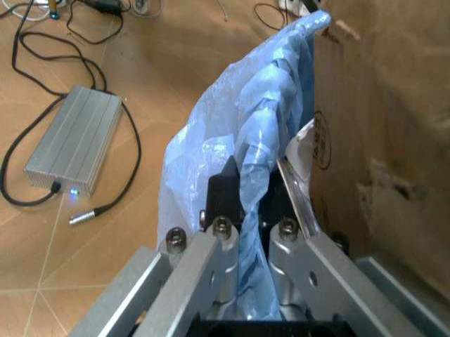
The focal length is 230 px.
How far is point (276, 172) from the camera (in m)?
0.112
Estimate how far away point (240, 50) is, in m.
1.116
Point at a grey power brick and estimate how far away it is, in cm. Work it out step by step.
Location: (74, 147)
Opposite edges: (59, 179), (93, 90)
Apparent size = sqrt((93 - 59)^2 + (179 - 90)^2) = 95 px
Physical size ≈ 24.4 cm
Distance = focal length * physical size / apparent size = 230 * 24.4 / 95 = 59.1 cm
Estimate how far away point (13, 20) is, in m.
0.786
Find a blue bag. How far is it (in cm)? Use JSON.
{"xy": [211, 140], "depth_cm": 14.7}
